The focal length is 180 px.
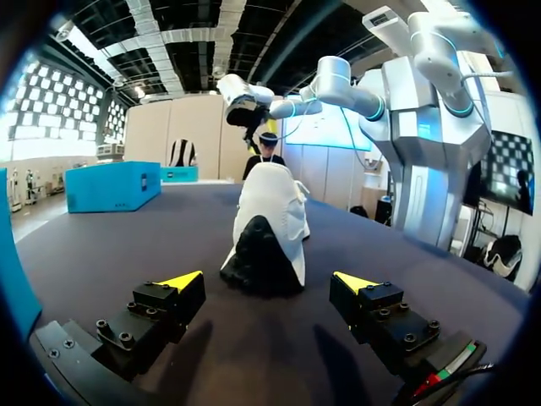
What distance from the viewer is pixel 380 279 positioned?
0.18m

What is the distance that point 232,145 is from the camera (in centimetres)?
224.9

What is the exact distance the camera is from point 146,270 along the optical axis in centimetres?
17.1

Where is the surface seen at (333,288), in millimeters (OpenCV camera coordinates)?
(42, 53, 104)

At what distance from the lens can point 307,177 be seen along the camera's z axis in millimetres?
2568

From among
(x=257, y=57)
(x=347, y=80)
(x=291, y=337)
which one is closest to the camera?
(x=291, y=337)

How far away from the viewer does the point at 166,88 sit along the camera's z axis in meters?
3.92

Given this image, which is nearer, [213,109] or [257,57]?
[213,109]

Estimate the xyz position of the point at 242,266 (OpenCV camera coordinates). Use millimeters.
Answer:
(-26, 56, 163)

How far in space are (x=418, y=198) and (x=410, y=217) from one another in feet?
0.28

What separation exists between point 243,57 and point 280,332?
580.7 centimetres

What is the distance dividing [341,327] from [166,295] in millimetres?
133

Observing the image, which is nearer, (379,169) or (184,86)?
(379,169)

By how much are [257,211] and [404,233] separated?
15.37 inches

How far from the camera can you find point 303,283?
0.18 metres

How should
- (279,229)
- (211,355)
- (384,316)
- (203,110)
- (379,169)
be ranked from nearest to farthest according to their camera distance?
(384,316) < (211,355) < (279,229) < (203,110) < (379,169)

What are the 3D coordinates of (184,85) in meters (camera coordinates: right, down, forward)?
(-2.616, -3.778, 4.122)

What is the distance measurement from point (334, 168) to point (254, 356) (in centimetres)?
281.6

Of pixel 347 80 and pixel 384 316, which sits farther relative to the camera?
pixel 347 80

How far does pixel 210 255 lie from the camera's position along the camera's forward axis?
23.1 cm

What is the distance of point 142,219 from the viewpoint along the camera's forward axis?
346 mm

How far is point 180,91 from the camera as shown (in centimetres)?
427.1

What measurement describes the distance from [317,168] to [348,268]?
2.52 meters
